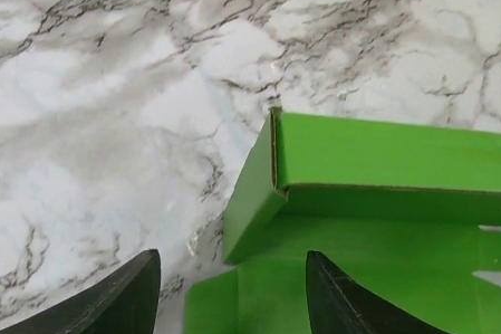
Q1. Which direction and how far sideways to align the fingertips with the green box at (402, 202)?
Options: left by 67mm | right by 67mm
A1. right by 67mm

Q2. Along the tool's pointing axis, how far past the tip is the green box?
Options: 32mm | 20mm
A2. 32mm

